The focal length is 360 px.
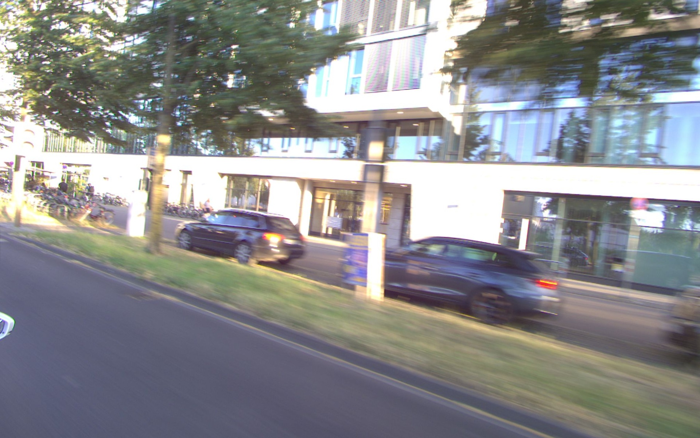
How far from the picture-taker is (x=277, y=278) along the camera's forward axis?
7.49m

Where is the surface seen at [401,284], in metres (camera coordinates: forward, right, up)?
(7.37, 1.02, -1.10)

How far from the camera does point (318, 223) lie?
26.6 meters

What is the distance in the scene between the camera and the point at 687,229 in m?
13.9

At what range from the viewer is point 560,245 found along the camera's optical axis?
52.1ft

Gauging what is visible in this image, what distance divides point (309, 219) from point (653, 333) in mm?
20449

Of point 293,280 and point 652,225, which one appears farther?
point 652,225

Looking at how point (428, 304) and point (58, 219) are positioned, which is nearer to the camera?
point (428, 304)

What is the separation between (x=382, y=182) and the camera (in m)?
6.42

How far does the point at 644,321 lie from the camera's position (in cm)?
880

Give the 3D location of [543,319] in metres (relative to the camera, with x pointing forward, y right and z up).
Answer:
(6.24, 3.32, -1.51)

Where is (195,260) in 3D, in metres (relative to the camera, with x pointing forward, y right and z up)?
(8.87, -3.84, -0.76)

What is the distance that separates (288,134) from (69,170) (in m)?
44.7

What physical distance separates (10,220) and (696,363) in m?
19.1

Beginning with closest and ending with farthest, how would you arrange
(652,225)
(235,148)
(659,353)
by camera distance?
(659,353)
(652,225)
(235,148)

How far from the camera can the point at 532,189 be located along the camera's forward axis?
16.2 m

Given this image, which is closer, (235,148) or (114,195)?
(235,148)

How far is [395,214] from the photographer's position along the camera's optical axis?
870 inches

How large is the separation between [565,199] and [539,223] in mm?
1457

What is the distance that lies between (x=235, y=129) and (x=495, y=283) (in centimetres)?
609

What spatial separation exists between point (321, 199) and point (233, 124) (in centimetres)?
1908

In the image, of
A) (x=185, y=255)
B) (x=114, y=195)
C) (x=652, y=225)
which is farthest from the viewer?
(x=114, y=195)

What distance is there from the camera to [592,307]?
9.92m
